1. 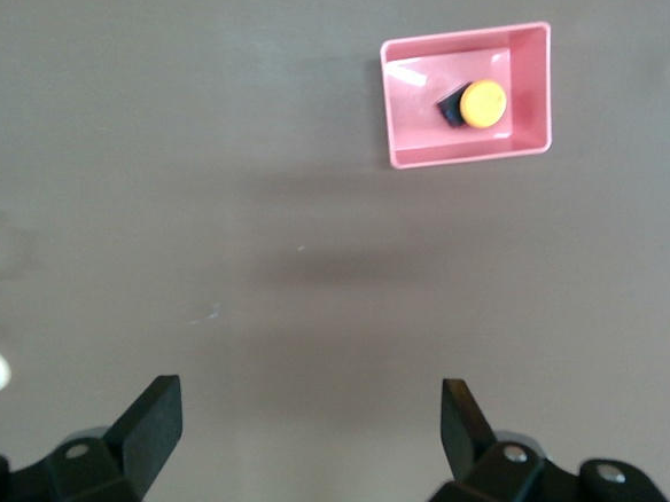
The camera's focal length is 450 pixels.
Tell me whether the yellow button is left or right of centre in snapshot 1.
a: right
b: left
a

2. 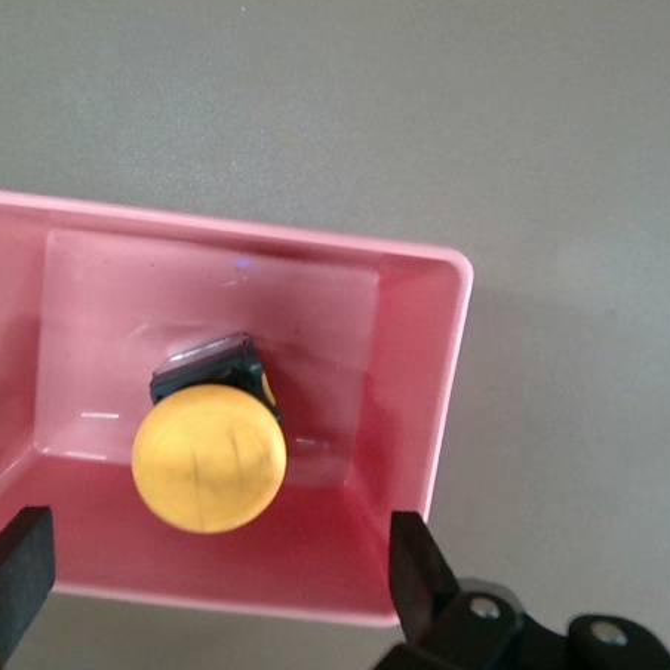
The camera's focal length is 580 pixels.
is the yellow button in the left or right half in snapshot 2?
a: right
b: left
b

